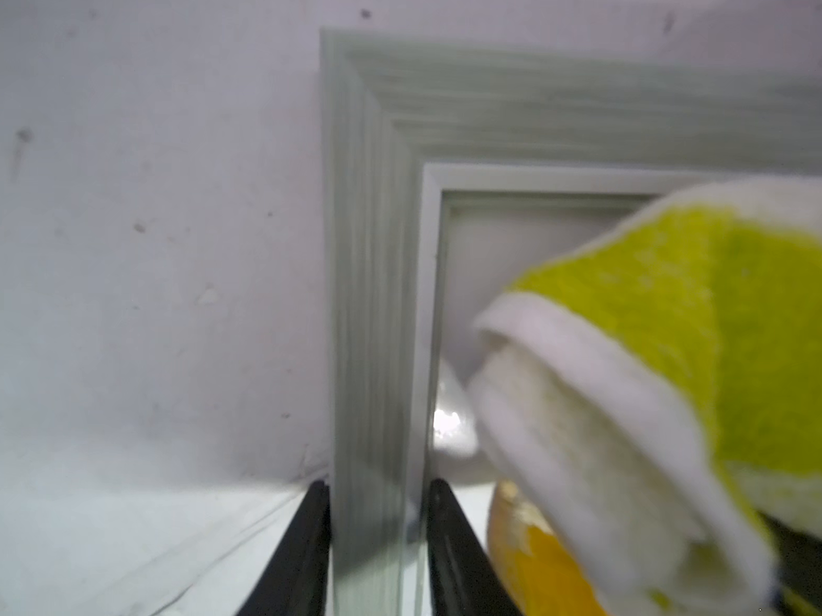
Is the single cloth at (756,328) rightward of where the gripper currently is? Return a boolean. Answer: True
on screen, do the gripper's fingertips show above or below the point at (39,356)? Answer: Below
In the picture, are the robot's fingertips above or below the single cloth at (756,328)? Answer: Below
